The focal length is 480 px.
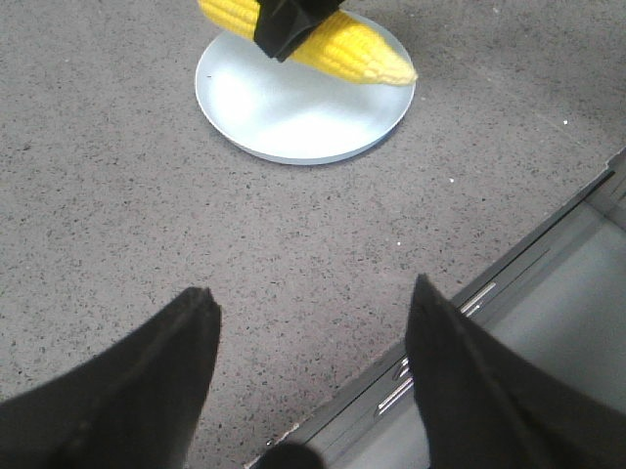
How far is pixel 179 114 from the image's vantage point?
15.96 inches

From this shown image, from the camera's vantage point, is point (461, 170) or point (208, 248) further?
point (461, 170)

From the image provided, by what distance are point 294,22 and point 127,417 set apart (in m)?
0.29

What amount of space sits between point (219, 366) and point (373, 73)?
0.711 feet

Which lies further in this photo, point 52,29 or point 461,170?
point 52,29

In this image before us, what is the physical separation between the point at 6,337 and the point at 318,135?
255mm

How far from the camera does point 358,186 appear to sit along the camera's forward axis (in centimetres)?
36.4

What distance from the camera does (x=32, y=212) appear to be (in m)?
0.35

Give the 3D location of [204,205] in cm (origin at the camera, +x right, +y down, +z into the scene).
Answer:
(-8.0, -0.5, 35.5)

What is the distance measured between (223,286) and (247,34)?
0.655ft

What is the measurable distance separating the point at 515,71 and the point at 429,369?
39.5 centimetres

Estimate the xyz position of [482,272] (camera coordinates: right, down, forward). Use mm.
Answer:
(114, 40, 325)

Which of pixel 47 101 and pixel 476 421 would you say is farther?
pixel 47 101

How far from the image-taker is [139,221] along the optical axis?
1.141 ft

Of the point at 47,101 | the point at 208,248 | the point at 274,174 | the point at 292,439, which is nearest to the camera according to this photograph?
the point at 292,439

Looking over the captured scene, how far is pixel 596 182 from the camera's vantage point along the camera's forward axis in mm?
375

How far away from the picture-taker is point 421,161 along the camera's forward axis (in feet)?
1.24

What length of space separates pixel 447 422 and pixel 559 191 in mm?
311

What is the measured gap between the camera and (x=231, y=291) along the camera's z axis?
317mm

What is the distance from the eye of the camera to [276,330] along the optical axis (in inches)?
11.91

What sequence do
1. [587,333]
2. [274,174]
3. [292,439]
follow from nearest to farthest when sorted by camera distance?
[292,439], [274,174], [587,333]

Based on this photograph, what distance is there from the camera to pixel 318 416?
28.3 centimetres

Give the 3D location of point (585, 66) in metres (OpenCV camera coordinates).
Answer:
(0.244, -0.131, 0.435)
